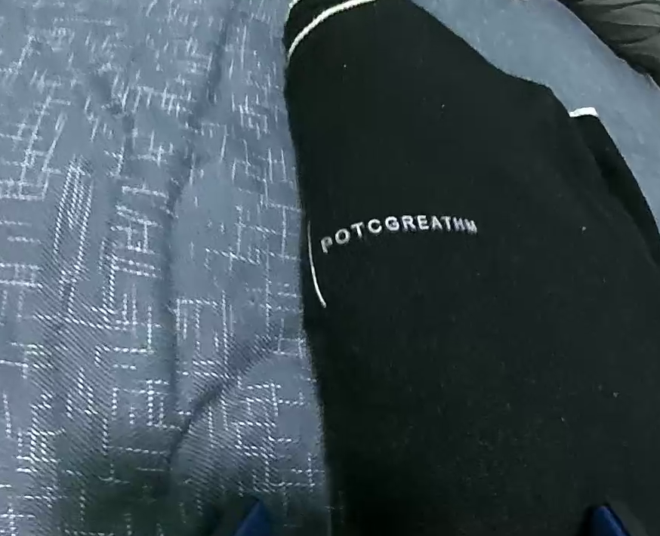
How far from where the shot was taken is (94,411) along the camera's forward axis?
10.8cm

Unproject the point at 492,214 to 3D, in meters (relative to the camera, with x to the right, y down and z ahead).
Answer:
(0.054, -0.020, 0.151)

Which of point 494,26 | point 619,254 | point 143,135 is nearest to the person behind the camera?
point 143,135

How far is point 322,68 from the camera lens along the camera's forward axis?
0.608 feet

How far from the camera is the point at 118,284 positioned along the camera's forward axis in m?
0.128

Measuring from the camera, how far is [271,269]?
0.518 ft

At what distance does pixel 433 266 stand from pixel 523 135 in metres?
0.106

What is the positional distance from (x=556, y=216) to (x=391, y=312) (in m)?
0.089

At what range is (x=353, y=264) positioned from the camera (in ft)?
0.453

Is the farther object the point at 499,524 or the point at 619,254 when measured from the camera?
the point at 619,254

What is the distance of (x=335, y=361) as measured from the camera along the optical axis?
136 millimetres

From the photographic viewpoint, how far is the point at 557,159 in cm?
21.1

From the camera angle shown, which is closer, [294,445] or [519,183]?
[294,445]

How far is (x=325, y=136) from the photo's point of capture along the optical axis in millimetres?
170

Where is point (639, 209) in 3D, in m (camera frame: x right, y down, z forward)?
(0.181, -0.045, 0.236)

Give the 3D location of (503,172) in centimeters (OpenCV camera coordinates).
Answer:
(6.3, -3.8, 16.7)

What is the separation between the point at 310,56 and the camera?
192 mm

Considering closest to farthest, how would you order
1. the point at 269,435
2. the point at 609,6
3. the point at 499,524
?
1. the point at 499,524
2. the point at 269,435
3. the point at 609,6

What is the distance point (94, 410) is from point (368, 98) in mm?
139

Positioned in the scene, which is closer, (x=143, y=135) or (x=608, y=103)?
(x=143, y=135)

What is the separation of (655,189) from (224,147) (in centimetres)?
47.2

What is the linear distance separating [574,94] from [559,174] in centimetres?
31.7

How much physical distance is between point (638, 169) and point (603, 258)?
13.75 inches
